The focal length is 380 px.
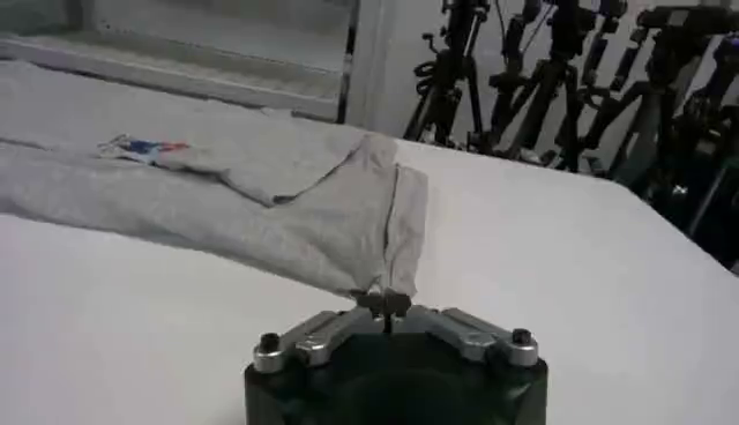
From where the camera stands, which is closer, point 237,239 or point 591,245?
point 237,239

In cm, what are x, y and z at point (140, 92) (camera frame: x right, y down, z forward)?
(-33.7, -18.3, 54.6)

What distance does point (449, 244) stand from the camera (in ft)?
1.065

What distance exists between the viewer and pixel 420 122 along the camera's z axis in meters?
1.010

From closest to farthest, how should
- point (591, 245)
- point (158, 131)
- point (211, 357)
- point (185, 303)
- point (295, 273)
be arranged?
1. point (211, 357)
2. point (185, 303)
3. point (295, 273)
4. point (591, 245)
5. point (158, 131)

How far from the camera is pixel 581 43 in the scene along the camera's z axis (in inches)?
37.09

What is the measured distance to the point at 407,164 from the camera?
47.0 centimetres

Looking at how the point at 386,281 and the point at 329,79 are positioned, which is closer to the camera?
the point at 386,281

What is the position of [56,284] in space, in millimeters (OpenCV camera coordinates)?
(-177, 36, 211)

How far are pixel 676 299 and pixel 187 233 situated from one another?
0.385m

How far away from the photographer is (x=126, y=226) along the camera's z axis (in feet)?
0.873

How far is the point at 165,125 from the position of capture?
0.452 meters

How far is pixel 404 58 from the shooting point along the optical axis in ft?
4.258

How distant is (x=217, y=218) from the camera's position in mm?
293

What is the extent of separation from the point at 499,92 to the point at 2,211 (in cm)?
96.3

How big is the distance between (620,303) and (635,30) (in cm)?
113.1

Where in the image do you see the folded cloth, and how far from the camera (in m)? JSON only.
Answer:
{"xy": [387, 247], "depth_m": 0.290}

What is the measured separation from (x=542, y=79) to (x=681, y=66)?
0.331 m
